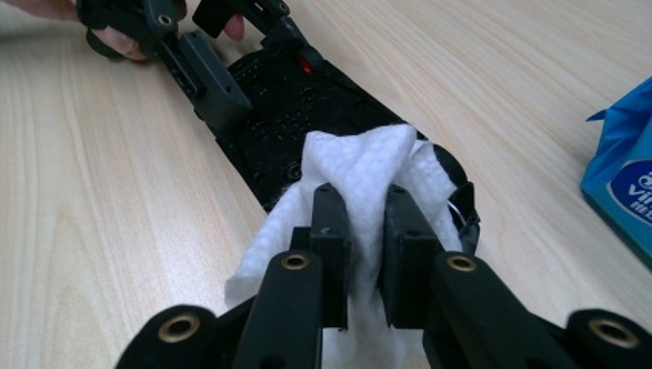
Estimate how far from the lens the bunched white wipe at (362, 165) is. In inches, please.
3.5 inches
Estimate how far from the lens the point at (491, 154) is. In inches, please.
7.0 inches
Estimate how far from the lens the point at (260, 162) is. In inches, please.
6.3 inches
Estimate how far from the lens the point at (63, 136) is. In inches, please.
7.5 inches
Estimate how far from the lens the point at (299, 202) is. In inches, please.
3.8 inches
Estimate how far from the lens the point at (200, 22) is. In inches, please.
8.1 inches
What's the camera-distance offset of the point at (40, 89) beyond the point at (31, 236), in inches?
2.3 inches
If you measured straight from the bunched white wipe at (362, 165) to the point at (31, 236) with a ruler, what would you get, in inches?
6.5 inches
